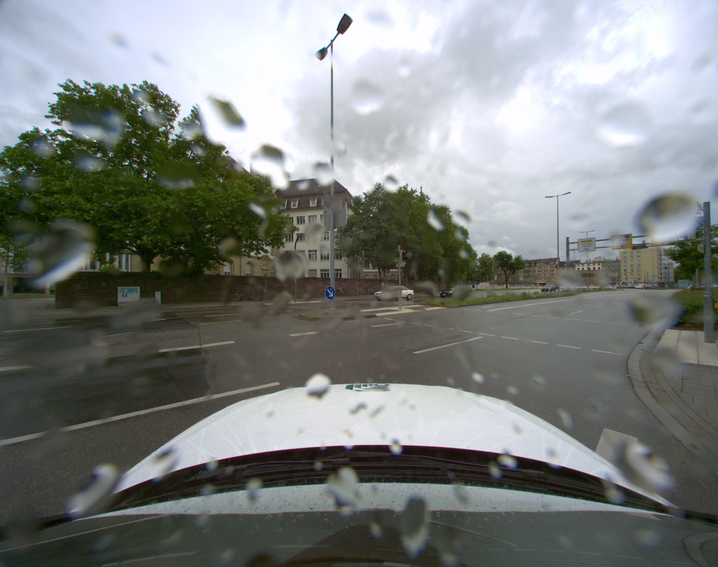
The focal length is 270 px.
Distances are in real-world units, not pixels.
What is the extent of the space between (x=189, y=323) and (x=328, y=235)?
43874mm

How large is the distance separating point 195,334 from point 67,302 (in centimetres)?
1708

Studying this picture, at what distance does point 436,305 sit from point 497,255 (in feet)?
232

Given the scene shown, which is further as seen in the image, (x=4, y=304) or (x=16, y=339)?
(x=4, y=304)

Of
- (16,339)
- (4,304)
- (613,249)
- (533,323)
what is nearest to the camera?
(16,339)

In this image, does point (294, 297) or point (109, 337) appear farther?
point (294, 297)

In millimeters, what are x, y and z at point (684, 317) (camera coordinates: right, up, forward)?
(10974, -1217, 9202)

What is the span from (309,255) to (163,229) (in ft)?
110

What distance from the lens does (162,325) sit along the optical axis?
29.5ft

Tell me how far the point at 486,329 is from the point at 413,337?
2910 mm

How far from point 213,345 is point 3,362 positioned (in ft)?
10.5

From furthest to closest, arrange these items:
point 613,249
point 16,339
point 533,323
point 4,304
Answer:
point 613,249
point 4,304
point 533,323
point 16,339

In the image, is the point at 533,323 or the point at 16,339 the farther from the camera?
the point at 533,323

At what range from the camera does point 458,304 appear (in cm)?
1643

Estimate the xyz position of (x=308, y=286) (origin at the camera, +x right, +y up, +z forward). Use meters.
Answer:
(-6.23, -0.50, 30.29)

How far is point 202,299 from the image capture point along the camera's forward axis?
73.7 feet

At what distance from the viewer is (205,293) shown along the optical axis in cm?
2256

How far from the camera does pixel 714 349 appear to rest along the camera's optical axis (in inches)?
233

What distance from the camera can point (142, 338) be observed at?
22.2 ft

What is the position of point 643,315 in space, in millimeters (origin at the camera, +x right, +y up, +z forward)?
(13198, -1573, 12690)

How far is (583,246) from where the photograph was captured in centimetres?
3512

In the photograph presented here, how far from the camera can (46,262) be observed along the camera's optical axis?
122ft

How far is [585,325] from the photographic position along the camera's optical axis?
382 inches
